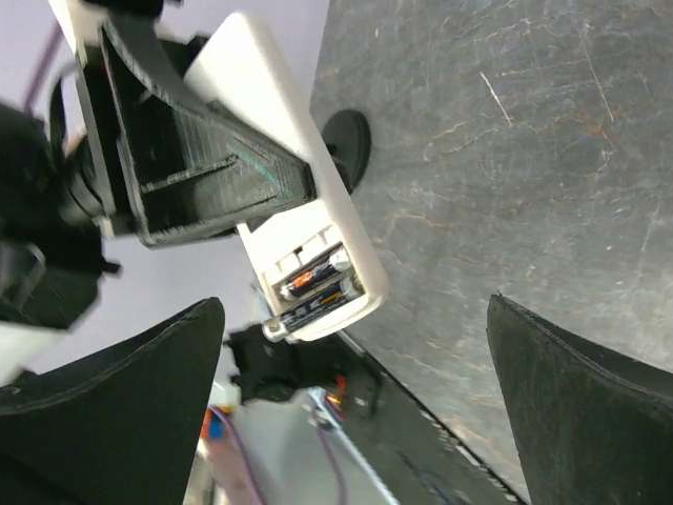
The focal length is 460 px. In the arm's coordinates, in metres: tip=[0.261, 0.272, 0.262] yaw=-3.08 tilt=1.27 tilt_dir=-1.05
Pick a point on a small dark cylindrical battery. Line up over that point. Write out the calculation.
Small dark cylindrical battery: pixel (330, 265)
Spot straight below the gripper: (672, 309)
Gap right in the image: about -0.022 m
Gap up in the image: about 0.016 m
Image right, in the arm's axes = (cos(yaw), sin(yaw)) = (cos(-3.08), sin(-3.08)) = (-0.998, -0.062)
Image up, in the arm's axes = (-sin(yaw), cos(yaw)) = (0.062, -0.998)
Move = gap right * image right + gap up * image up = -0.022 * (-0.998, -0.062) + 0.016 * (0.062, -0.998) = (0.023, -0.015) m
New position = tip + move = (0.261, 0.272) + (0.023, -0.015) = (0.284, 0.257) m
Length of the move = sqrt(0.023^2 + (-0.015)^2) = 0.027 m
Lined up before the move (within 0.02 m)? 0.027 >= 0.02, so no
